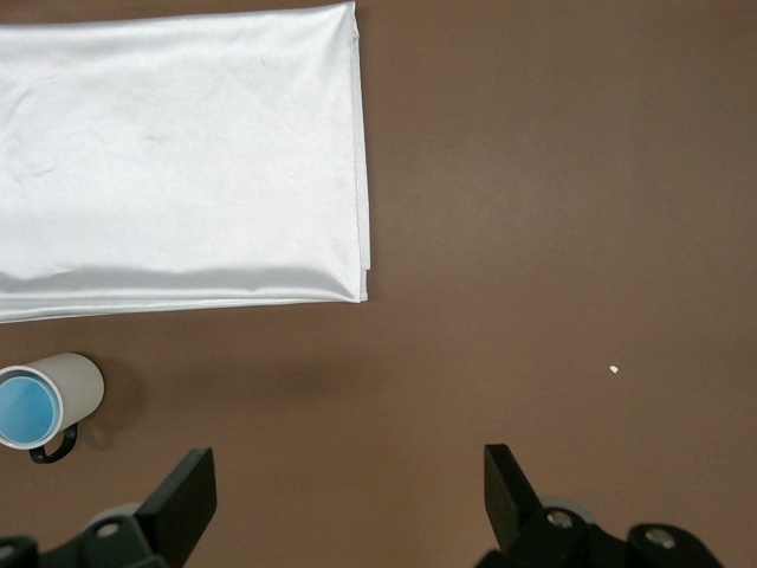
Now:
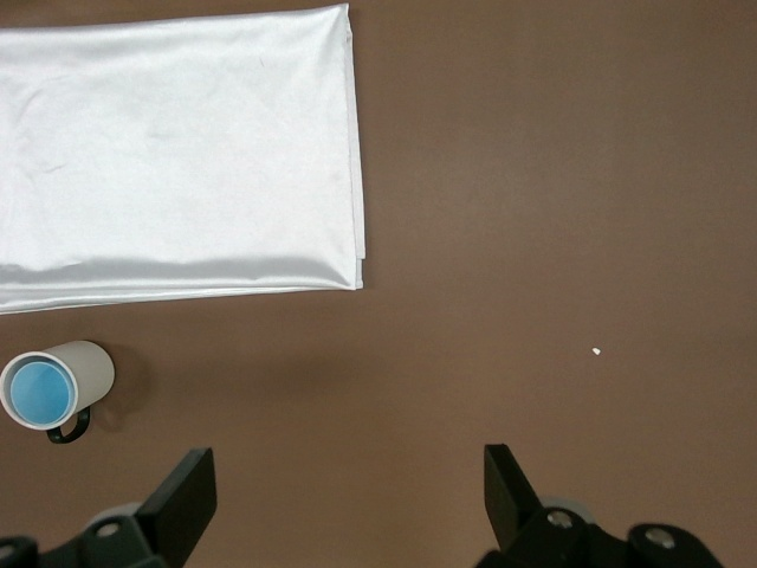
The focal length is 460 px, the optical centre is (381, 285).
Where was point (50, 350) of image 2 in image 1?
[34, 364]
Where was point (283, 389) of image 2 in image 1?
[282, 407]
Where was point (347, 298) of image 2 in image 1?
[350, 311]
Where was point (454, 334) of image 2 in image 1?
[464, 349]
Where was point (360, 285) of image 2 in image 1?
[364, 298]
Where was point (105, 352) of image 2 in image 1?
[95, 365]
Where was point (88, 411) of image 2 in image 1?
[74, 428]
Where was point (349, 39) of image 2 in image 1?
[355, 39]
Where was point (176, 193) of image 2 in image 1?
[172, 199]
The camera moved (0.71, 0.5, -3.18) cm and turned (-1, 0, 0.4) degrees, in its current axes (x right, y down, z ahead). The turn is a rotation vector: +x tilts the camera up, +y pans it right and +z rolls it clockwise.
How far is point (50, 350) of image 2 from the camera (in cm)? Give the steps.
Match in image 1: (34, 364)
Lens distortion: small
Without the rotation = (34, 364) rotated by (1, 0, -0.4) degrees = (36, 358)
Shift in x = 36 - 50 = -14 px
Pixels from centre = 36 - 381 = -345 px
Depth = (focal length · move right - pixels from centre · move ahead) / shift = (460 · 0.71 - (-345) · (-3.18)) / (-14) = (326.6 - 1097.1) / (-14) = -770.5 / (-14) = 55.0 cm
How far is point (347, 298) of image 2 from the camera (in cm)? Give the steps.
Match in image 1: (350, 311)
Lens distortion: small
Without the rotation = (350, 311) rotated by (1, 0, -0.4) degrees = (350, 303)
Shift in y = 303 - 298 = 5 px, too small to triangulate
Estimated depth ≈ 59.9 cm
